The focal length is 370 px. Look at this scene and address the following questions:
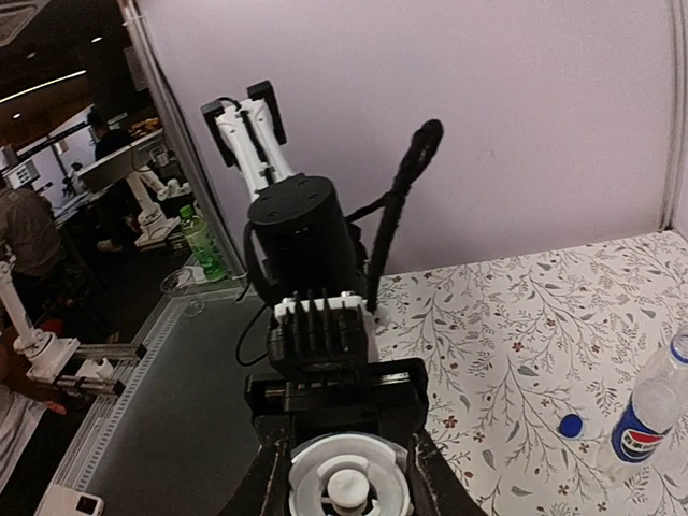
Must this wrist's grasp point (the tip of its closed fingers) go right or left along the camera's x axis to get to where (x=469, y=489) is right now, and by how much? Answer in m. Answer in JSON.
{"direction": "right", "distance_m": 0.145}

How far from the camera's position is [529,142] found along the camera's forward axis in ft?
2.005

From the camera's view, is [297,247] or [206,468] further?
[206,468]

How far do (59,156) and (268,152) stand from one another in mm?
3794

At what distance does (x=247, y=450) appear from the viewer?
48.0 centimetres

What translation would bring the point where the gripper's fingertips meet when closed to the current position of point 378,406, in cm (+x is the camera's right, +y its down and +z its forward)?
(1.5, 2.3, 8.0)

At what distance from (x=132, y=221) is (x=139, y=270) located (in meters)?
0.503

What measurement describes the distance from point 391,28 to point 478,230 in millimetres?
433

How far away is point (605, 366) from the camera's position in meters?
0.423

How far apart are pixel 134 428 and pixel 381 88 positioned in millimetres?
764

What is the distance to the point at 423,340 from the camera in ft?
1.905

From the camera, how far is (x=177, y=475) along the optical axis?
0.458 metres

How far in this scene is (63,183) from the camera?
2.839 metres

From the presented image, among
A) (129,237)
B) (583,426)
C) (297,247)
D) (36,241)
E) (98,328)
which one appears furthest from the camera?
(129,237)

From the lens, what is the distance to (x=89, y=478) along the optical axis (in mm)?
463

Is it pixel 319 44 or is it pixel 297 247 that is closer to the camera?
pixel 297 247

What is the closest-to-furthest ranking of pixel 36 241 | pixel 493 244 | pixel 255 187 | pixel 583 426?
pixel 255 187 → pixel 583 426 → pixel 493 244 → pixel 36 241

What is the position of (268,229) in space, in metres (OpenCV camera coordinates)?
(-0.043, -0.015, 0.201)

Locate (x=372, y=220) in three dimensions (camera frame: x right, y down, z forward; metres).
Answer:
(0.055, -0.072, 0.744)

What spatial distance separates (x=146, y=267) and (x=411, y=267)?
9.924 ft

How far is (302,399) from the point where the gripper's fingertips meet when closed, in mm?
88

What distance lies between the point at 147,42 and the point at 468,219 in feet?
2.435

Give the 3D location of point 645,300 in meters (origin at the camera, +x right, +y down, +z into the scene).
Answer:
(0.516, 0.076, 0.481)

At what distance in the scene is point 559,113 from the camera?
569 millimetres

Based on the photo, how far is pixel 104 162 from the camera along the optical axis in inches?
31.21

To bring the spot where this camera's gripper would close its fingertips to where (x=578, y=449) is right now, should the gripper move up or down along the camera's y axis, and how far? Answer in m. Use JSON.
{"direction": "down", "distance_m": 0.186}

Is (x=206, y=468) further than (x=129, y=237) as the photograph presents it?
No
